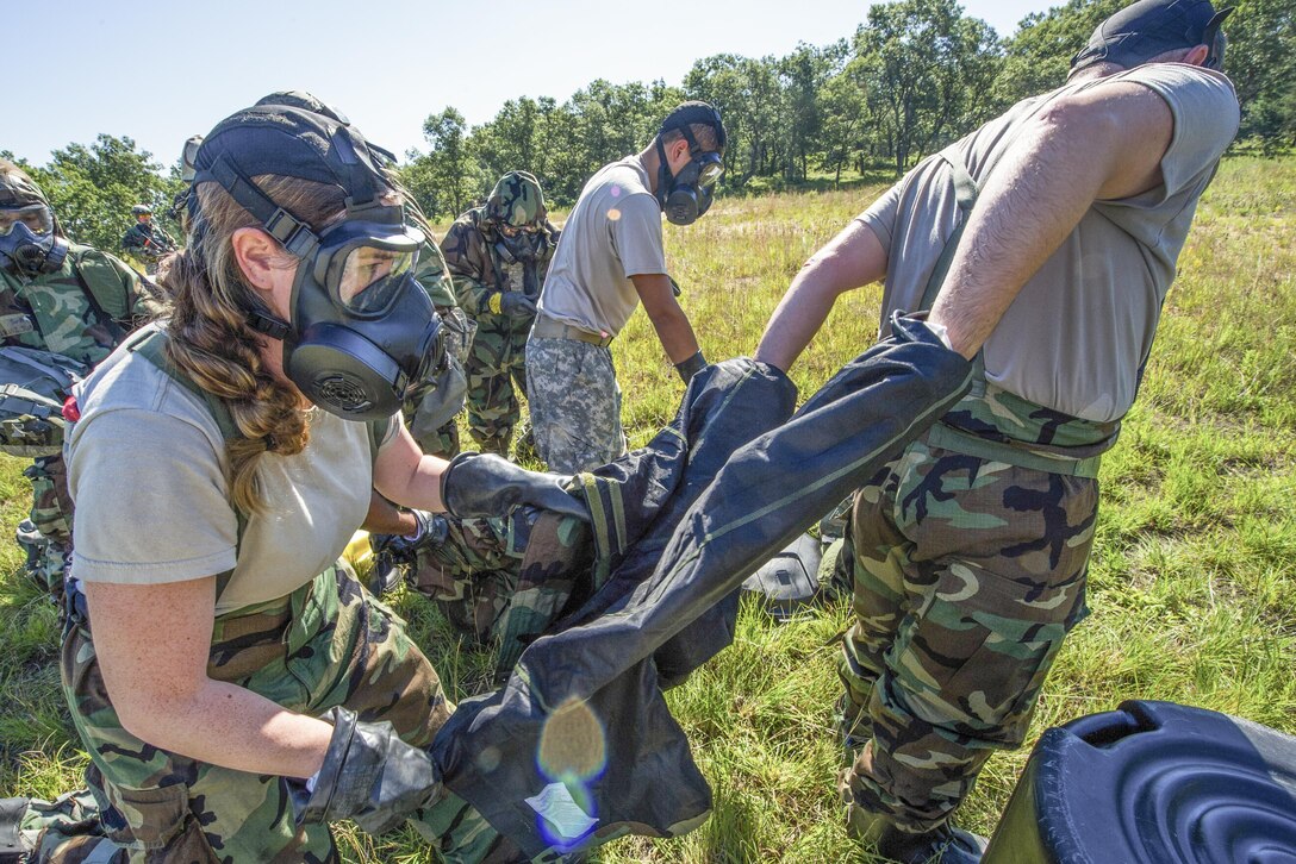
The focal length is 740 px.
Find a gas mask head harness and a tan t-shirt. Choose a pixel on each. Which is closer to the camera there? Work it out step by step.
Gas mask head harness: pixel (337, 262), depth ≈ 74.0 cm
Tan t-shirt: pixel (1092, 263), depth ≈ 87.7 cm
Depths: 74.0 < 87.7
Closer: gas mask head harness
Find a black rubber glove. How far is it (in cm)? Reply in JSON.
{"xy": [367, 777], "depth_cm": 75.6}
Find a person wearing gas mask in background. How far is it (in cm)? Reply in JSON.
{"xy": [615, 287], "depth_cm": 181.9}
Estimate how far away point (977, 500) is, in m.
0.964
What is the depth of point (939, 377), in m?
0.713
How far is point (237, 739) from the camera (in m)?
0.721
